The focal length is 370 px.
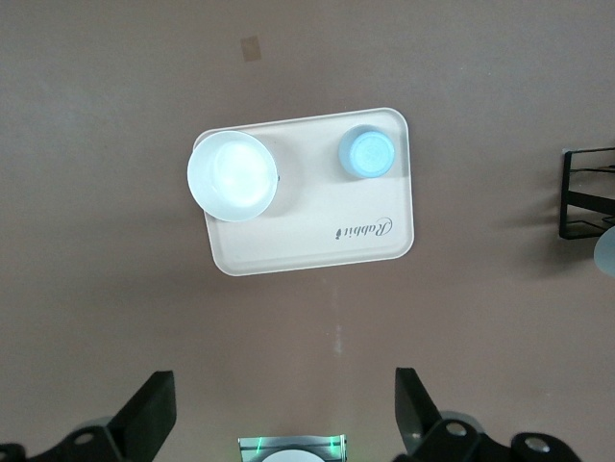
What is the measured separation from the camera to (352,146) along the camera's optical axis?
17.71 inches

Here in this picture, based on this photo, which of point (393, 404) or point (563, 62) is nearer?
point (563, 62)

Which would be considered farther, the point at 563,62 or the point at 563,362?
the point at 563,362

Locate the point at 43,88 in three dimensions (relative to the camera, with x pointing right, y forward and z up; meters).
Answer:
(-0.373, 0.517, 0.206)

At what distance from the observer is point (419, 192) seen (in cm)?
55.0

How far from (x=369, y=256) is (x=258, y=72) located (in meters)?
0.309

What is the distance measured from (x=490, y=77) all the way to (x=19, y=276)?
771 millimetres

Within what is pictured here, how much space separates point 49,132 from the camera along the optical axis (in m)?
0.532

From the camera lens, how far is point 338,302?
0.596 m

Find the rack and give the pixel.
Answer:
(587, 192)

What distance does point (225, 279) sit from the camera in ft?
1.928

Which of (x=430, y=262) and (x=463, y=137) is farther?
(x=430, y=262)

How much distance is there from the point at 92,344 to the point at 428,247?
1.878 ft

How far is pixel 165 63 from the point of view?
0.506m

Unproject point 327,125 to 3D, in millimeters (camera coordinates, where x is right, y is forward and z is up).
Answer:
(24, 525, 154)

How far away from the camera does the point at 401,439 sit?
662 mm

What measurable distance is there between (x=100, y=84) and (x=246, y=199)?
0.844 feet

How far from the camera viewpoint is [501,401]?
2.100 ft
